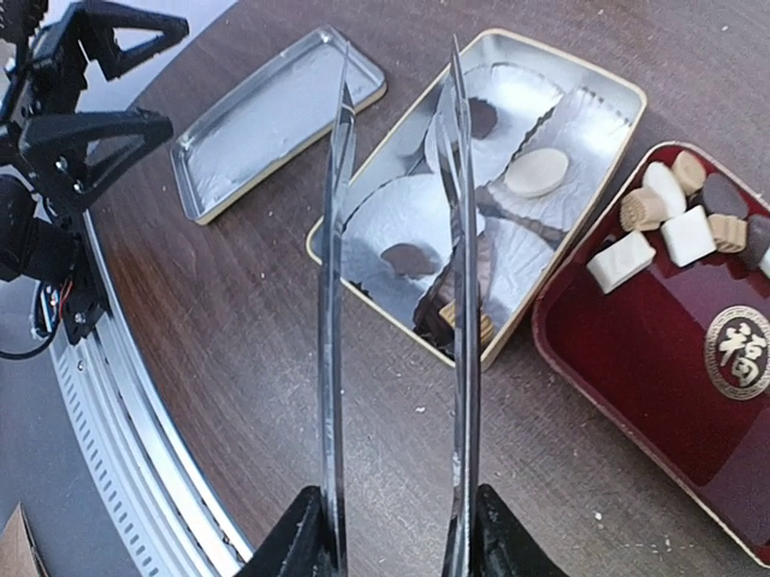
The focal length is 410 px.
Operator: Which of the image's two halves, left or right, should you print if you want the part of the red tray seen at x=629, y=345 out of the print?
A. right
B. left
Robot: B
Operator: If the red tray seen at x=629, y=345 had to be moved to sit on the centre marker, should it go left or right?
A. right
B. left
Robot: B
